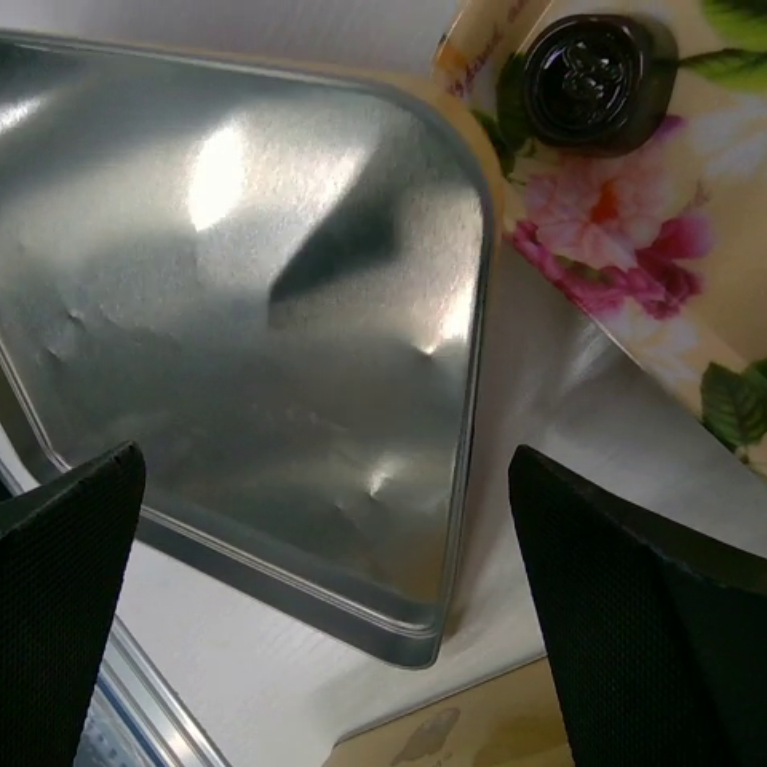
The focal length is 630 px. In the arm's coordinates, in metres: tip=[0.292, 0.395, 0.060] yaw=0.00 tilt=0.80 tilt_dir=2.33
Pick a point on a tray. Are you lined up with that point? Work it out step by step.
Tray: pixel (694, 243)
Where the gripper would land if it went straight down: (395, 415)
Error right in the image ≈ 0.066 m
Error up in the image ≈ 0.052 m
Image right, in the arm's axes = (cos(yaw), sin(yaw)) = (cos(0.00), sin(0.00)) = (1.000, 0.000)
Image up, in the arm's axes = (-sin(yaw), cos(yaw)) = (0.000, 1.000)
Move = error right × image right + error up × image up = 0.066 × (1.000, 0.000) + 0.052 × (0.000, 1.000) = (0.066, 0.052) m
Goal = tip + move = (0.292, 0.395) + (0.066, 0.052) = (0.358, 0.447) m
Distance to move = √(0.066² + 0.052²) = 0.084 m
Lined up (within 0.02 m)? 0.084 ≥ 0.02, so no
